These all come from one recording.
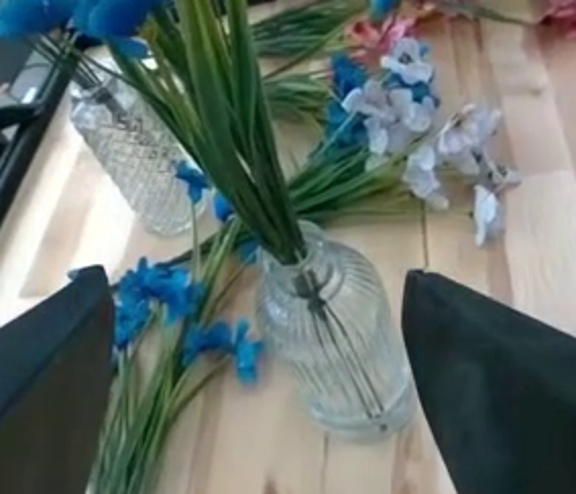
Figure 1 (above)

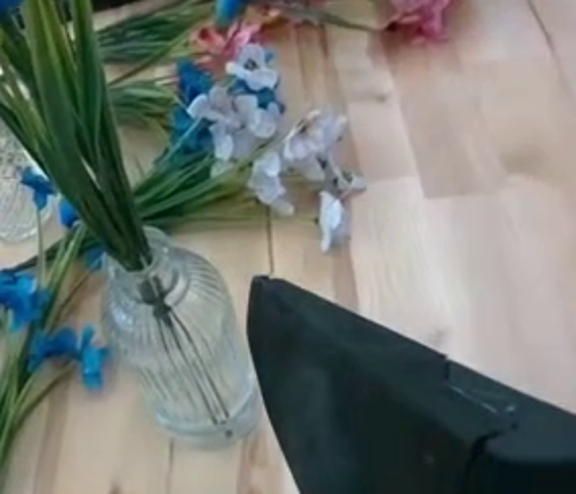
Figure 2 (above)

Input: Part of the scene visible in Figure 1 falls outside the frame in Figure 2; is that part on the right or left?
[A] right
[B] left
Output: [B]
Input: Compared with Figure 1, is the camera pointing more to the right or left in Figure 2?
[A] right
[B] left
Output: [A]
